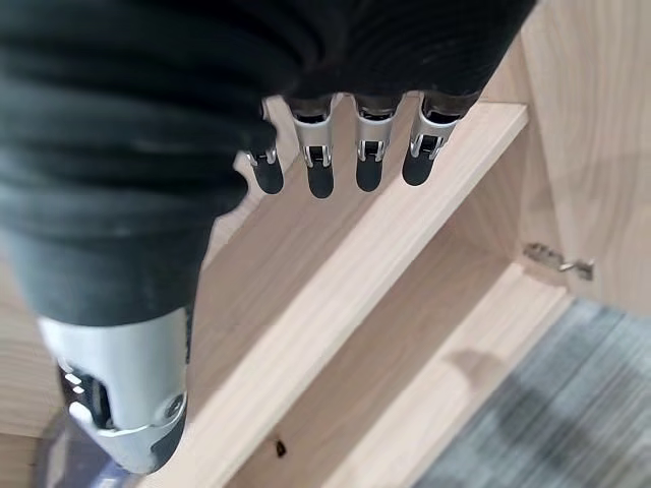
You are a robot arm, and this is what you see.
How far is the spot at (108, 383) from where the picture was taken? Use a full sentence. The depth of the spot at (108, 383) is 2.6 inches.
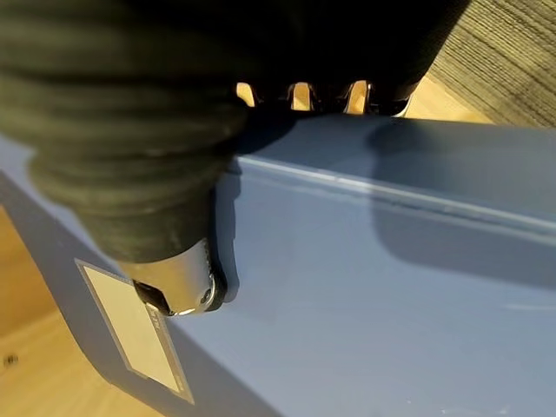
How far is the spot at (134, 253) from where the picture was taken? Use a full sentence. The depth of the spot at (134, 253) is 2.8 inches.
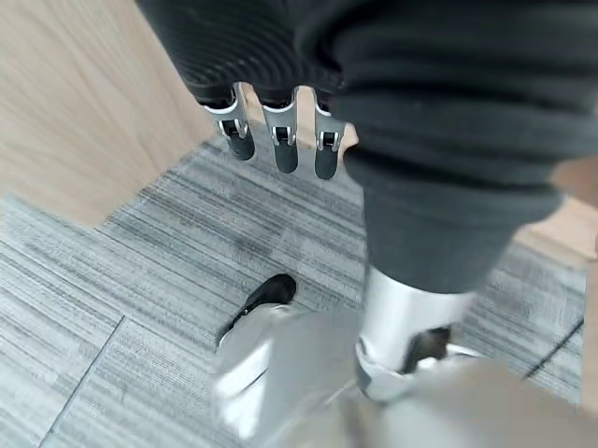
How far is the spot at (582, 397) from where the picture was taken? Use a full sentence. The depth of the spot at (582, 397) is 20.7 inches.
